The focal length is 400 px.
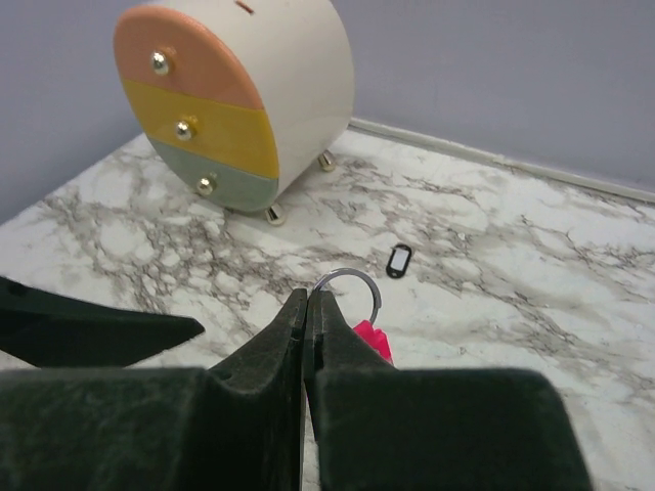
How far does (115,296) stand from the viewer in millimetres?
472

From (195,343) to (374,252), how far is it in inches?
8.71

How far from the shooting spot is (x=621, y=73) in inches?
17.40

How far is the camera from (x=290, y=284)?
1.497 ft

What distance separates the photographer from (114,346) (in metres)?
0.193

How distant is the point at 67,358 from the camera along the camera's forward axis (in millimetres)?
189

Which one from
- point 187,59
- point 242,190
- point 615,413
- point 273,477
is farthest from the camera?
point 242,190

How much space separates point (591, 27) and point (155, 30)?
1.485 feet

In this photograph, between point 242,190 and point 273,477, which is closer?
point 273,477

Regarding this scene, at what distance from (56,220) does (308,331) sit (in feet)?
2.041

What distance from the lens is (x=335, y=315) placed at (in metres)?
0.113

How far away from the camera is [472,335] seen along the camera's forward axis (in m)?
0.391

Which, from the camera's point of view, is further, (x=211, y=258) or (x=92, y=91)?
(x=92, y=91)

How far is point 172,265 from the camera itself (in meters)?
0.496

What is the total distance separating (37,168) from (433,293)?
0.641m

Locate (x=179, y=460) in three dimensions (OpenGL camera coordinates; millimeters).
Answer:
(-11, -16, -30)

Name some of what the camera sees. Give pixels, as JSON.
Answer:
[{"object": "thin silver wire ring", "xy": [348, 289]}]

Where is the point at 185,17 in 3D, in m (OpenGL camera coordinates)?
(-0.129, 0.206, -0.357)
